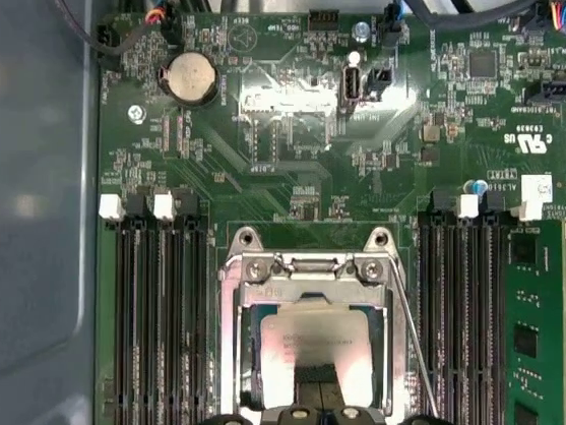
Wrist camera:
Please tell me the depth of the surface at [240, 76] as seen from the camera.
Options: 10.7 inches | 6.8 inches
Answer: 6.8 inches
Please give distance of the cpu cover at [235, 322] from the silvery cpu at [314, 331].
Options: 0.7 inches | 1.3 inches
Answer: 1.3 inches
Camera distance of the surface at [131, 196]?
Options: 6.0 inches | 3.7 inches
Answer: 6.0 inches
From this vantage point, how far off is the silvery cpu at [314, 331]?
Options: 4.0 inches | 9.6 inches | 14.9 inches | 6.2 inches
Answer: 6.2 inches
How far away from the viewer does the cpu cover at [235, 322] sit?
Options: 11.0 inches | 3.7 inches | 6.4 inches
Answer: 6.4 inches
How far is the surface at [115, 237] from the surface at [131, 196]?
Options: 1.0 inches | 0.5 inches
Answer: 1.0 inches
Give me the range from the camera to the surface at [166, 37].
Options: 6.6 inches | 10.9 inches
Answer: 6.6 inches
